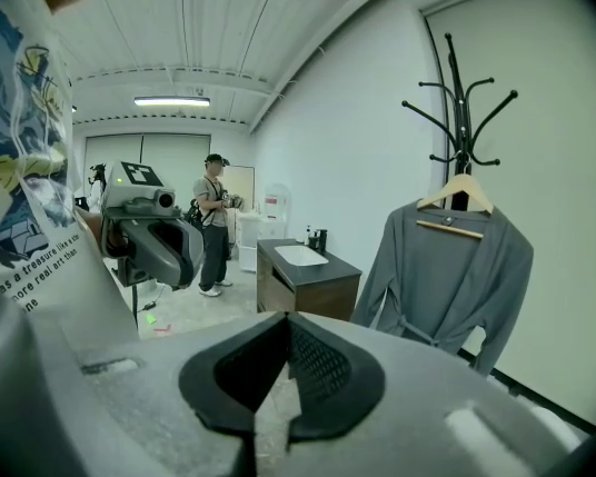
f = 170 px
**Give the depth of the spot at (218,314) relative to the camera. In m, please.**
Roughly 1.53 m from the viewpoint.

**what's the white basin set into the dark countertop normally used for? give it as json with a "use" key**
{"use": "washing hands or rinsing things"}

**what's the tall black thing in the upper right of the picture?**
it's a coat rack with curved arms.

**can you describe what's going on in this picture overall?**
this is a wide-angle view from a gripper in a bright room with pale walls and a white ceiling. there's clothing hanging on a black stand to the right, a sink cabinet near the middle, and someone in a cap standing further back. another gripper device is visible on the left, next to a white fabric with a colorful print and some text.

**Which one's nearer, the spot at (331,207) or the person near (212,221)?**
Closer: the spot at (331,207)

